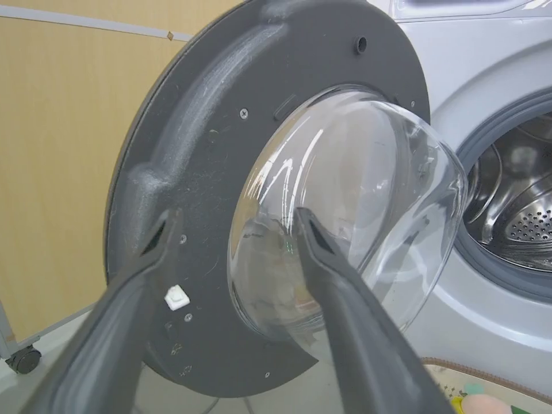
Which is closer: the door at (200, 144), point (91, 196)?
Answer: door at (200, 144)
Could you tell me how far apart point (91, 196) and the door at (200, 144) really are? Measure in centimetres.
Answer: 60.1
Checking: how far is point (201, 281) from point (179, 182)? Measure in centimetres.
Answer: 9.2
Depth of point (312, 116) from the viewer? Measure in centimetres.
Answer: 24.9
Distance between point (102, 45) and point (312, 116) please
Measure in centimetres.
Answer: 60.1
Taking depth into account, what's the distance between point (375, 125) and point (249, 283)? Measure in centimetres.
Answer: 18.8
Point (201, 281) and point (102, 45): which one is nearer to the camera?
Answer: point (201, 281)
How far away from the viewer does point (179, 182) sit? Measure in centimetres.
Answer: 19.6
